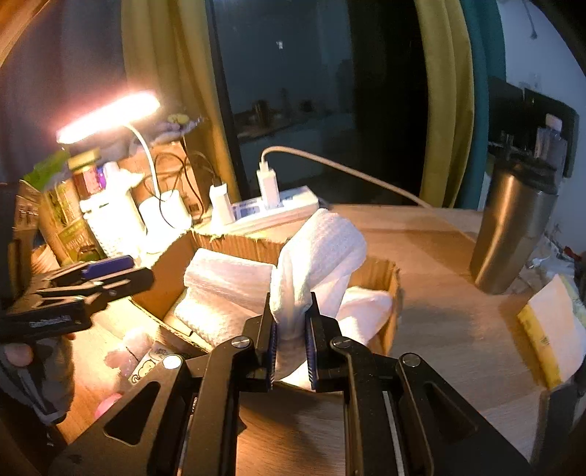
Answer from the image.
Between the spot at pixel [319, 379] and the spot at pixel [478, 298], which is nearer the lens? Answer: The spot at pixel [319, 379]
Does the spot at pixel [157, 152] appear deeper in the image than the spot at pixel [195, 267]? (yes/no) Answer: Yes
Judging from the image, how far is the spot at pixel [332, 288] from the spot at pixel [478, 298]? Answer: About 241 mm
